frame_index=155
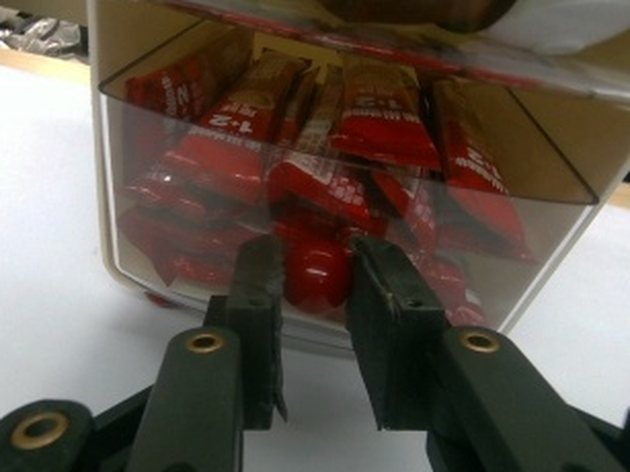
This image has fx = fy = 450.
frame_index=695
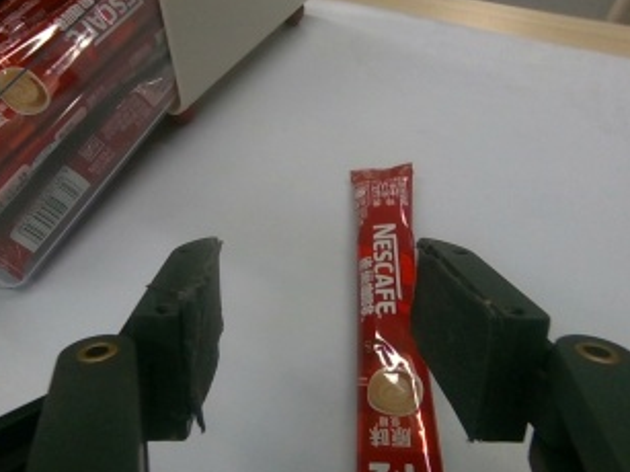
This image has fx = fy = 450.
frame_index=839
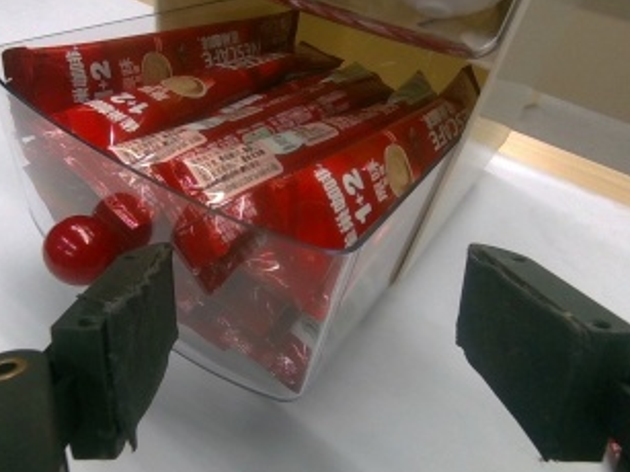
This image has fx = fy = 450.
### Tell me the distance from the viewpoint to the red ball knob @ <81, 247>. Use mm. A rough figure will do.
98 millimeters

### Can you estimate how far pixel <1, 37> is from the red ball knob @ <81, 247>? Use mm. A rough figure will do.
310 millimeters

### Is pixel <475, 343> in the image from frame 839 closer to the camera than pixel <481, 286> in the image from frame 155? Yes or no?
yes

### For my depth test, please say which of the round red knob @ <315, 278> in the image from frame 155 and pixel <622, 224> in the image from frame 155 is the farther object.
pixel <622, 224> in the image from frame 155

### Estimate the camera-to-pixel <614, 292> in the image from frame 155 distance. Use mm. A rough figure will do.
232 millimeters

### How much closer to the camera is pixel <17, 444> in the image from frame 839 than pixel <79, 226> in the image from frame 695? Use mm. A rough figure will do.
134 millimeters

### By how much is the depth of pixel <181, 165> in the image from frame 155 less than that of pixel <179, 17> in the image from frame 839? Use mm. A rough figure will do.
51 millimeters

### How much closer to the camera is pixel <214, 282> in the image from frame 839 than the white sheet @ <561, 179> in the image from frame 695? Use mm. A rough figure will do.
102 millimeters

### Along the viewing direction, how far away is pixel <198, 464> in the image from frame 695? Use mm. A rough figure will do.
127 millimeters

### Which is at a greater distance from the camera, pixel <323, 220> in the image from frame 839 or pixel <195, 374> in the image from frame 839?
pixel <195, 374> in the image from frame 839

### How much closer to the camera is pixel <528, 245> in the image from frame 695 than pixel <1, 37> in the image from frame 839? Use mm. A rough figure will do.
120 millimeters

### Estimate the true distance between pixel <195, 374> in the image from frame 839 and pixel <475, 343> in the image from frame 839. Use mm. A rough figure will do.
95 millimeters

